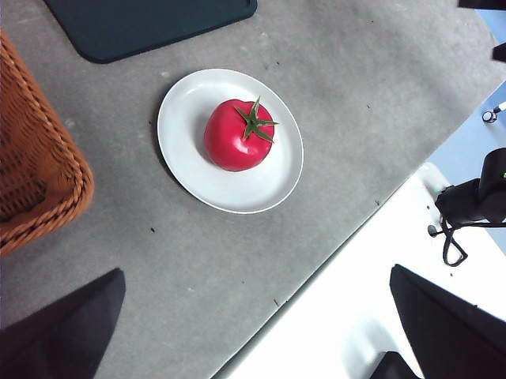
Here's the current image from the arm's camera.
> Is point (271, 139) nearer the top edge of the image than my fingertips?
Yes.
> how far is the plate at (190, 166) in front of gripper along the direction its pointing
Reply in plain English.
Estimated 289 mm.
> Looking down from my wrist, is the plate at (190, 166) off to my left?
Yes
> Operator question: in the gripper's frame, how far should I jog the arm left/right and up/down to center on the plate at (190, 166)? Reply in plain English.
Go 79 mm left and 47 mm down.
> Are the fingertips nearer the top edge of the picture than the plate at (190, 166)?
No.
